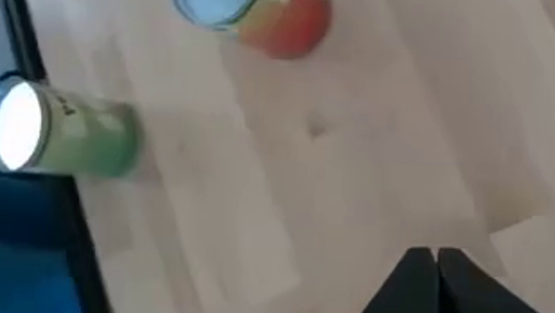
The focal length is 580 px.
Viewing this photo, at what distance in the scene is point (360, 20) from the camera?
42.8 centimetres

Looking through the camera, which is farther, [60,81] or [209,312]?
[60,81]

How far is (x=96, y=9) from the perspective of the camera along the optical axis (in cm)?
57.5

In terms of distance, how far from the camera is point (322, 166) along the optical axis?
435 mm

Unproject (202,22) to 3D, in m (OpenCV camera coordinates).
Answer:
(-0.045, -0.084, 0.383)

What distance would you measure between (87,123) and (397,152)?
0.242 meters

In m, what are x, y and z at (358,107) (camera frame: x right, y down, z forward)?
(0.060, -0.036, 0.423)

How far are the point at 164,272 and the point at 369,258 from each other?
18.7 cm

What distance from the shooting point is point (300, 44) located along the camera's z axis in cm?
43.1

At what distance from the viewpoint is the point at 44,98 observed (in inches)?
18.06

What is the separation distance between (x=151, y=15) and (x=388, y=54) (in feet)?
0.755

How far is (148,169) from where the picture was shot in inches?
20.67

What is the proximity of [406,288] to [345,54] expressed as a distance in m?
0.365

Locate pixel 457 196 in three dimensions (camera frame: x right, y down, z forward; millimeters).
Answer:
(121, 27, 378)

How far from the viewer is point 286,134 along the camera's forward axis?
1.487 feet

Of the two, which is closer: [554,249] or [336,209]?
[554,249]

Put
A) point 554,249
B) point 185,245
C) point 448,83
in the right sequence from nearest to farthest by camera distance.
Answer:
point 554,249 → point 448,83 → point 185,245

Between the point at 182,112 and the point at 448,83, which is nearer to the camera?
the point at 448,83

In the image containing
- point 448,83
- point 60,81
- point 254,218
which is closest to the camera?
point 448,83

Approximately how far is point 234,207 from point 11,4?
0.332 metres

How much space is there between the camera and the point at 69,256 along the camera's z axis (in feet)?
1.829

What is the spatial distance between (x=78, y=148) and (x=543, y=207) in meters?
0.344

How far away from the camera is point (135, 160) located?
533mm
